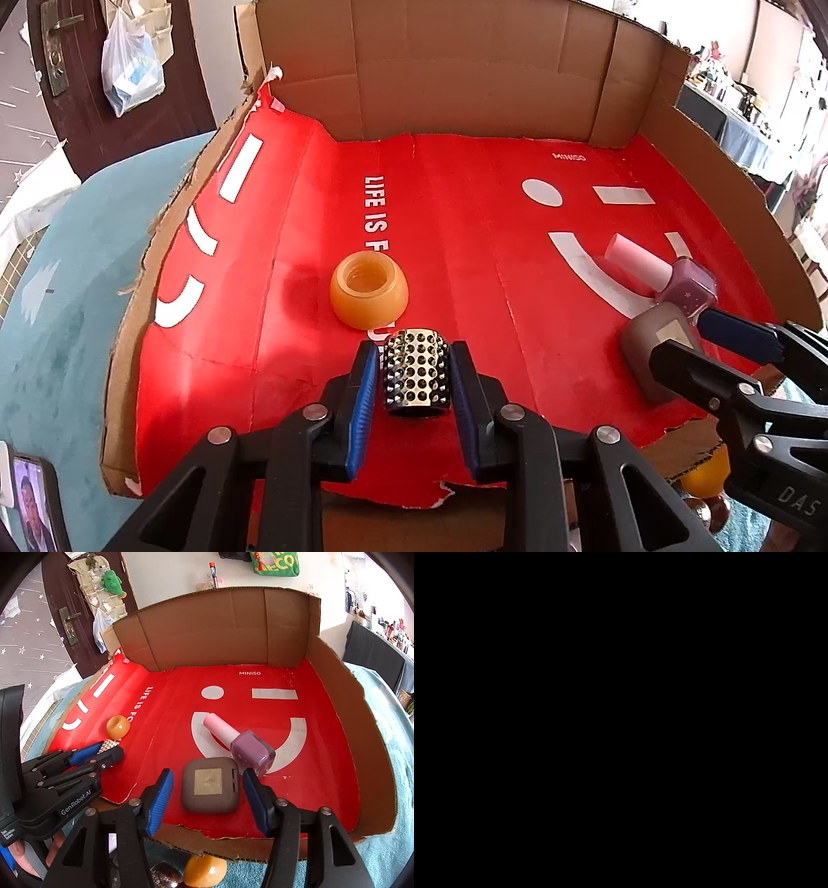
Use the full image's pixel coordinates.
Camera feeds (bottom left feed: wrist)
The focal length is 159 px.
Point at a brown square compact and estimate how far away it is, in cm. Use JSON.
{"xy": [210, 788], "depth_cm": 11.9}
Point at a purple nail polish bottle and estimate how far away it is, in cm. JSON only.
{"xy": [248, 747], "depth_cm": 12.0}
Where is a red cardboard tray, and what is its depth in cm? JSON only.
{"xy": [323, 784], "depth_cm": 11.1}
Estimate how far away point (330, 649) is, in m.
0.123
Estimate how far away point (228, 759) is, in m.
0.134
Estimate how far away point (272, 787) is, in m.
0.128
